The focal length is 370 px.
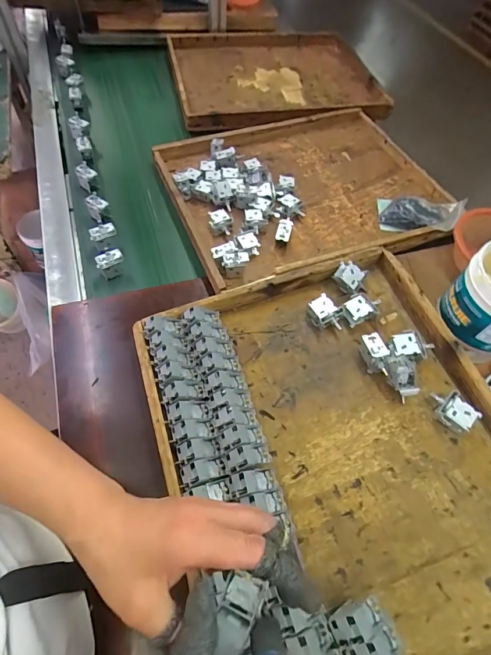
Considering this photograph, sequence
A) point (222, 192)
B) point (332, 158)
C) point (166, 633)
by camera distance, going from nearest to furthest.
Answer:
point (166, 633), point (222, 192), point (332, 158)

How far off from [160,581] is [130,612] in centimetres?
2.4

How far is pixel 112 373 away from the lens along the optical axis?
20.17 inches

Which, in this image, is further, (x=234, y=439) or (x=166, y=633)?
(x=234, y=439)

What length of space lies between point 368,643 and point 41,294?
912mm

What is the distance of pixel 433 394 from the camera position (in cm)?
45.8

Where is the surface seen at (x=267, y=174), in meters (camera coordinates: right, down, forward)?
(0.041, -0.288, 0.688)

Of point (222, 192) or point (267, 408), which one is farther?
point (222, 192)

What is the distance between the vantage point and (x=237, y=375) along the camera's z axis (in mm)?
476

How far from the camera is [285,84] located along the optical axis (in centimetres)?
87.3

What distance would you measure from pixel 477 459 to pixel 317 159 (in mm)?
611

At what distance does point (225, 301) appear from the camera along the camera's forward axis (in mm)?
530

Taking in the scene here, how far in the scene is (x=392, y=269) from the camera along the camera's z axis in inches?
21.17

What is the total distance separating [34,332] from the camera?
91.6 cm

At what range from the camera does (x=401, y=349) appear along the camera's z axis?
1.566 feet

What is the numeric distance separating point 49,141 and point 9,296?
39.2 centimetres

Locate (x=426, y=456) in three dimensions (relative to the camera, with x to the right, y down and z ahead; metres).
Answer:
(0.213, 0.151, 0.431)

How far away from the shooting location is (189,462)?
0.398m

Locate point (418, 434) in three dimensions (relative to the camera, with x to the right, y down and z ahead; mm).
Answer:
(209, 129, 444)

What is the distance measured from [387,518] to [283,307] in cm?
29.5

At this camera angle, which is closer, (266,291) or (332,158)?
(266,291)

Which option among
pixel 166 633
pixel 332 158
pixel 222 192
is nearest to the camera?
pixel 166 633

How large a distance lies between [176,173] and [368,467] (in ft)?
1.918
